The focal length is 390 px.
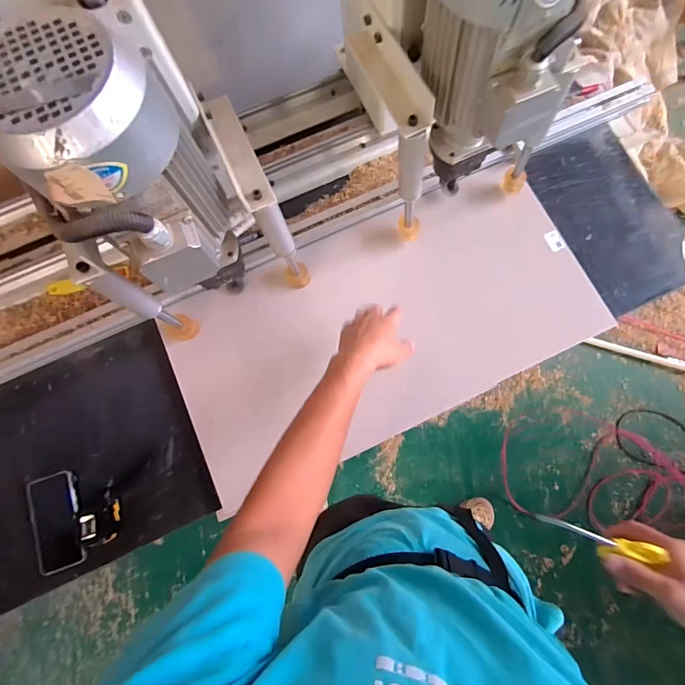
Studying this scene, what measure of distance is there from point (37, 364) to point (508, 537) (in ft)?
4.768

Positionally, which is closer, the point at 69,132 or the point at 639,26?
the point at 69,132

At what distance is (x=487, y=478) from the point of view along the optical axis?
4.573 ft

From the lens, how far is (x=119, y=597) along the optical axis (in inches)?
54.89

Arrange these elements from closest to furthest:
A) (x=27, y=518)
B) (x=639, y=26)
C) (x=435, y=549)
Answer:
(x=435, y=549) < (x=27, y=518) < (x=639, y=26)

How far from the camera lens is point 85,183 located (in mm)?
372

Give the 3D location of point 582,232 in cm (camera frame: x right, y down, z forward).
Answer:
(47.5, -21.6, 74.6)

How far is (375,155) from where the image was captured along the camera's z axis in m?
0.809

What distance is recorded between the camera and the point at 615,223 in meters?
0.741

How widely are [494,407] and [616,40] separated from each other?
4.543ft

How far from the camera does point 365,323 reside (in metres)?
0.565

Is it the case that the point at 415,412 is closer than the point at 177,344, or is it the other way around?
the point at 177,344

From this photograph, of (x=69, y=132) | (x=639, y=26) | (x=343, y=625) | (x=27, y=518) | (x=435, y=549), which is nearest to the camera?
(x=343, y=625)

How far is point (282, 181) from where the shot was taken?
0.802 meters

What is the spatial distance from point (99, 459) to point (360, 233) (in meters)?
0.622

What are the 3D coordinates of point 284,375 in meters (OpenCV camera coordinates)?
(-0.111, 0.068, 0.790)

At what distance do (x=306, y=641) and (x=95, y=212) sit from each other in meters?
0.421

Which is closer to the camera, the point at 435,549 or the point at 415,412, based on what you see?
the point at 435,549

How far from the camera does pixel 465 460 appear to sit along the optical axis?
4.635 feet

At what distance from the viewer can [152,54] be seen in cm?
44.4

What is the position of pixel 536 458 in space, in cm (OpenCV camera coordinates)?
(71.9, 43.2, 138.4)

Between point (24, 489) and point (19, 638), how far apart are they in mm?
1124

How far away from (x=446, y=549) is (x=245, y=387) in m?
0.462
